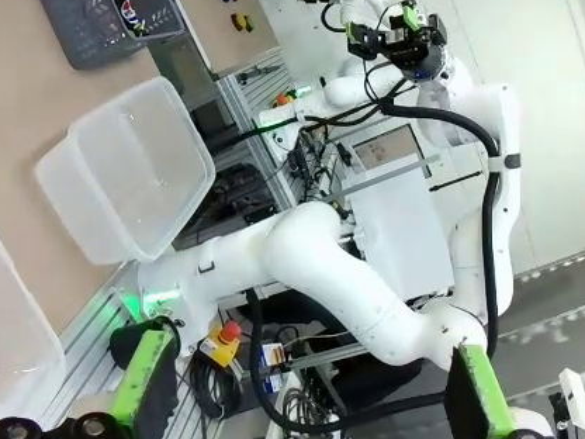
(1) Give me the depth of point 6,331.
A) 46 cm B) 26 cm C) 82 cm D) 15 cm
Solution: A)
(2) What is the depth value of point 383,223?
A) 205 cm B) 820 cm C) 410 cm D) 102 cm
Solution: A)
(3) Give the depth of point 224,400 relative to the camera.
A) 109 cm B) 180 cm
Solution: A)
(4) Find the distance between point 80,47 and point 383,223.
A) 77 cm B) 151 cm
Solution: B)
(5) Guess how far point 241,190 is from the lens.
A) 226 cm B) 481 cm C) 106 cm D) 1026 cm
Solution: A)
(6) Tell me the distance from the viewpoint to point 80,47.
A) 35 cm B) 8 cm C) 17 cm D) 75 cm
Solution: D)
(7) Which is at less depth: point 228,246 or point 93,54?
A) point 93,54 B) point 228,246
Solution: A)
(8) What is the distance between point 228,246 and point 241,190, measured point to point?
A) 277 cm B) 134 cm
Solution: B)
